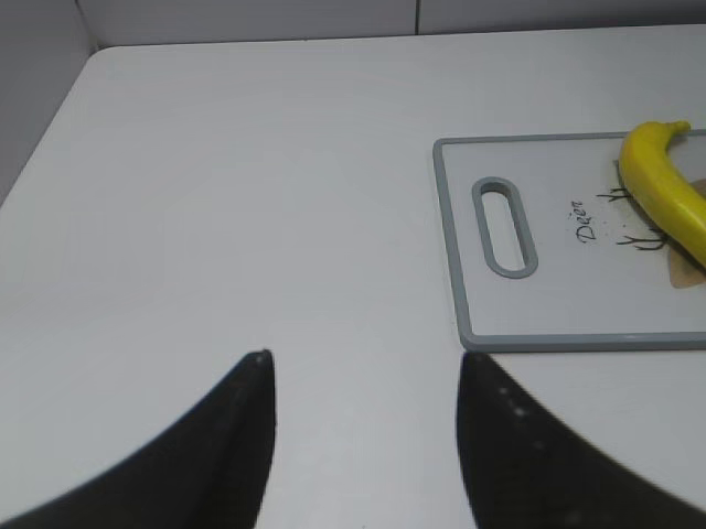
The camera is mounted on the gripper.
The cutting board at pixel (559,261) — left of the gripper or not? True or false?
false
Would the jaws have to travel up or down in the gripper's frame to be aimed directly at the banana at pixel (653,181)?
down
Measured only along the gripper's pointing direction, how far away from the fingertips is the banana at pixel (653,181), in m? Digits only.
0.321
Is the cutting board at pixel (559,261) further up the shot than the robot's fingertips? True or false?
true
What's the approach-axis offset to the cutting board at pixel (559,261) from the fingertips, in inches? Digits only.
11.3
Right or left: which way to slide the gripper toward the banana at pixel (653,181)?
right
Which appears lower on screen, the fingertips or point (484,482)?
point (484,482)
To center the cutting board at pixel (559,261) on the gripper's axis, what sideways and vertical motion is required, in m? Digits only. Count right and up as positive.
[0.153, -0.084]
